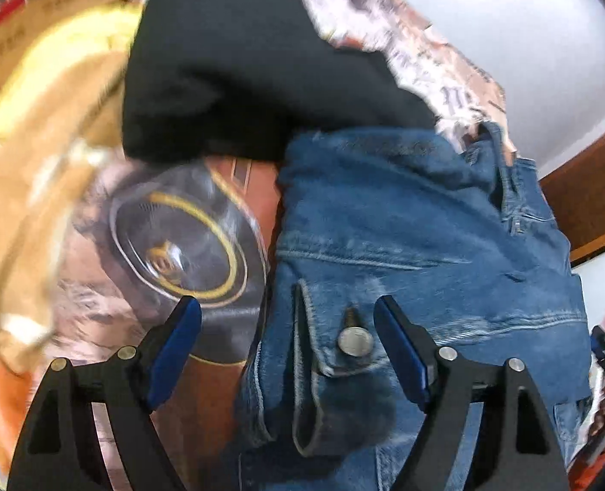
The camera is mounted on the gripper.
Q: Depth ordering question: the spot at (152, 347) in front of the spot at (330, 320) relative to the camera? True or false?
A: true
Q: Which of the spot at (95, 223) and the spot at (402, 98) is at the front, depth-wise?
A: Looks like the spot at (95, 223).
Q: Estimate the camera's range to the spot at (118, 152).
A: Approximately 145 mm.
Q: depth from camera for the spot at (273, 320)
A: Roughly 147 mm from the viewpoint.
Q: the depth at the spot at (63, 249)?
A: The camera is 114 mm from the spot at (63, 249).
